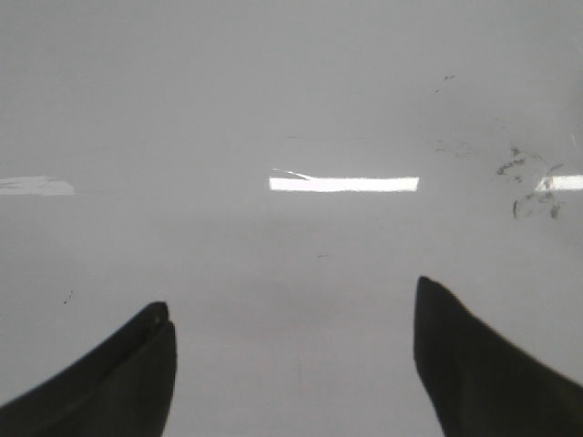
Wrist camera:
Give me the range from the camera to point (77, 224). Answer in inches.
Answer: Somewhere near 15.2 in.
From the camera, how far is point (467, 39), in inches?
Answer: The depth is 14.5 in.
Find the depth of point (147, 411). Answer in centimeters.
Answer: Close to 9.7 cm.
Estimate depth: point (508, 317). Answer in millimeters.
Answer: Roughly 367 mm.
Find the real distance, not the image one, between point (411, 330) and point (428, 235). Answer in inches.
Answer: I get 3.1 in.
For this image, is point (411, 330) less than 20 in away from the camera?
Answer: Yes
